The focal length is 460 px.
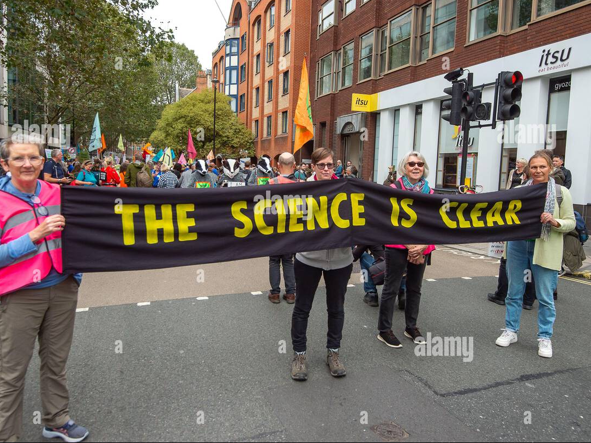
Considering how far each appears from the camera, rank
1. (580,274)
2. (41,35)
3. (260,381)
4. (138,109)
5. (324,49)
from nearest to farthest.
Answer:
(260,381), (580,274), (41,35), (324,49), (138,109)

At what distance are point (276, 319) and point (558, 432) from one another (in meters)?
3.12

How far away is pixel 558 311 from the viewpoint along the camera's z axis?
20.1 feet

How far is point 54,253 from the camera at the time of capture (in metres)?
2.78

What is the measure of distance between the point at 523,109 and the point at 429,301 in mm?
10816

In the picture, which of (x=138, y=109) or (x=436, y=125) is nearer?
(x=436, y=125)

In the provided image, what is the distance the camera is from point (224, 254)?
3.62 m

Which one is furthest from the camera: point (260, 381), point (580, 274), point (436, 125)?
point (436, 125)

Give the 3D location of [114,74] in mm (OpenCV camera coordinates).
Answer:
(-9896, -8023, 25056)

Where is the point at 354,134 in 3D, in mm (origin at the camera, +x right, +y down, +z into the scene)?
(3301, -4893, 26275)

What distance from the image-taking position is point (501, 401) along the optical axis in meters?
3.57

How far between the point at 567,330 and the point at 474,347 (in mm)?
1410

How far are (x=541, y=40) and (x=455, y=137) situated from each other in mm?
4461

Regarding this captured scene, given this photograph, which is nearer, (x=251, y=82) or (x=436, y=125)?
(x=436, y=125)

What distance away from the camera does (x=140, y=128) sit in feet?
181

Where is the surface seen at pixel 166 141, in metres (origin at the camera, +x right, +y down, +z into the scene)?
(-12.57, -7.71, 44.53)

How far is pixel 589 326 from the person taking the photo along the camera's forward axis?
552cm

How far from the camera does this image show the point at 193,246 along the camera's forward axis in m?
3.51

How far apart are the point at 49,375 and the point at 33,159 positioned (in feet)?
4.41

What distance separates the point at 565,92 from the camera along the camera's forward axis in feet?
44.7

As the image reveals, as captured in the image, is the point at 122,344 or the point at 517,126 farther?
the point at 517,126

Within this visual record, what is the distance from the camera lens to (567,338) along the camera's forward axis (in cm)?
506

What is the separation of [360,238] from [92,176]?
11336mm
